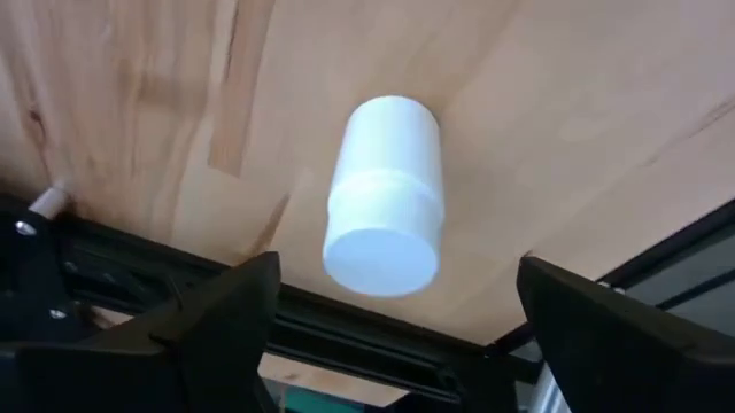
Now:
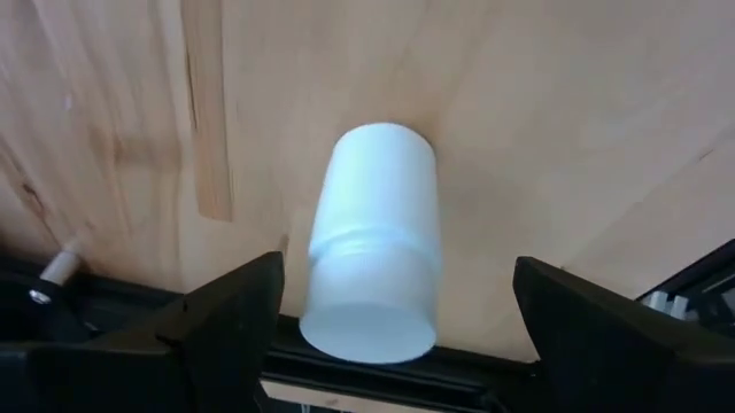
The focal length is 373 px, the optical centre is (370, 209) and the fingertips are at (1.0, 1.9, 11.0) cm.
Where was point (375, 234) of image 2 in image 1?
[393, 180]
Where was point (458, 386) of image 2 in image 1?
[418, 360]
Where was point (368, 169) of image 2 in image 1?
[387, 131]
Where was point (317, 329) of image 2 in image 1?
[335, 255]
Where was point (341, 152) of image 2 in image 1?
[360, 116]
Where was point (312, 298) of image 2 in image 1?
[332, 229]
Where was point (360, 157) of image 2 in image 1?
[378, 122]
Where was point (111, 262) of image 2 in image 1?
[102, 205]
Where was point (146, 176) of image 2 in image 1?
[165, 118]
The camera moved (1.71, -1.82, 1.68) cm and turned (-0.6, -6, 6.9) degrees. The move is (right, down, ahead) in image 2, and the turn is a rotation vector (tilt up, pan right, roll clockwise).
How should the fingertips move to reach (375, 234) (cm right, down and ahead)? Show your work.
In image 1: (393, 180)
Lens distortion: small
With the camera's turn undone = (393, 180) rotated by (0.6, 6, -6.9) degrees = (429, 171)
Disparity in y = 171 - 234 = -63 px
Pixels from centre = 171 - 209 = -38 px
Depth = (focal length · move down - pixels from centre · move ahead) / disparity = (373 · (-1.82) - (-38) · 1.68) / (-63) = (-678.86 - (-63.84)) / (-63) = -615.02 / (-63) = 9.8 cm
Right of the camera = (x - centre x) · depth / focal length = (375 - 370) · 9.8 / 373 = 0.1 cm
Down from the camera = (y - centre y) · depth / focal length = (234 - 209) · 9.8 / 373 = 0.7 cm
Offset = (right, down, depth) - fingertips = (0.1, 0.7, 9.8) - (1.0, 1.9, 11.0) = (-0.9, -1.2, -1.2) cm
Between the fingers? maybe
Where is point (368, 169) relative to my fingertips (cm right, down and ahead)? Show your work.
In image 1: (387, 131)
Lens distortion: small
With the camera's turn undone = (387, 131) rotated by (0.6, 6, -6.9) degrees = (417, 122)
Disparity in x = 417 - 368 = 49 px
Pixels from centre = 417 - 370 = 47 px
Depth = (focal length · move right - pixels from centre · move ahead) / disparity = (373 · 1.71 - 47 · 1.68) / 49 = (637.83 - 78.96) / 49 = 558.87 / 49 = 11.4 cm
Right of the camera = (x - centre x) · depth / focal length = (368 - 370) · 11.4 / 373 = -0.1 cm
Down from the camera = (y - centre y) · depth / focal length = (169 - 209) · 11.4 / 373 = -1.2 cm
Offset = (right, down, depth) - fingertips = (-0.1, -1.2, 11.4) - (1.0, 1.9, 11.0) = (-1.1, -3.1, 0.4) cm
Between the fingers? no
